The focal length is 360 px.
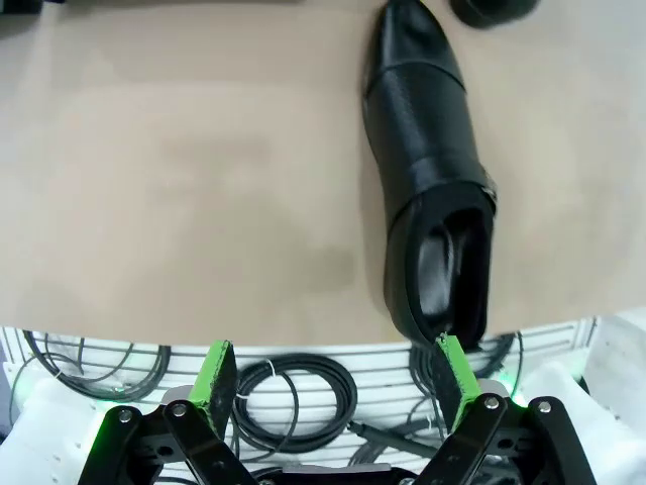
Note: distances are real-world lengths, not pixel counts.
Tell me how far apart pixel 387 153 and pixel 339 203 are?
66 mm

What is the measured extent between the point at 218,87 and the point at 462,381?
0.261m

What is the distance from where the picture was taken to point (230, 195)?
27.8 cm

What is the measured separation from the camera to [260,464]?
0.516 m

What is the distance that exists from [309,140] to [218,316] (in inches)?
6.52

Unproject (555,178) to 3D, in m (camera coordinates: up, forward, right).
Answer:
(0.085, 0.329, 0.242)

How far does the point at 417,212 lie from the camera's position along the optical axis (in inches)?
8.77

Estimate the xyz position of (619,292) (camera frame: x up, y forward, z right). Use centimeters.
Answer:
(-4.8, 39.5, 40.9)

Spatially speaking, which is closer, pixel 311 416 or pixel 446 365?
pixel 446 365

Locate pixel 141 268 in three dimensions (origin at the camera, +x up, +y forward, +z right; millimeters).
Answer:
(-8, 278, -157)

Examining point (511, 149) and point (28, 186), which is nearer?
point (28, 186)

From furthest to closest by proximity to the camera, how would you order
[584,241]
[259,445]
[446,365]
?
[259,445] > [584,241] > [446,365]

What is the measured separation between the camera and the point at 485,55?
0.283 m

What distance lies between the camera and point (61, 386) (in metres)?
0.413

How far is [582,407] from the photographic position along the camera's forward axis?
17.66 inches

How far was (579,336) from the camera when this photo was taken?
569 mm

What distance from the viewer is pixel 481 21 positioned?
0.258m

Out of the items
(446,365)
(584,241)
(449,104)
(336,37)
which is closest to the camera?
(446,365)

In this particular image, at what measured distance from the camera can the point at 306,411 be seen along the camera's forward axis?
50.4 centimetres

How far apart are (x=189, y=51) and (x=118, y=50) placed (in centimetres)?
6.3

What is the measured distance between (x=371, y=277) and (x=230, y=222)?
12.9 centimetres

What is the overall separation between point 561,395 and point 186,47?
2.263 ft

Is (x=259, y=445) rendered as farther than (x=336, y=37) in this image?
Yes
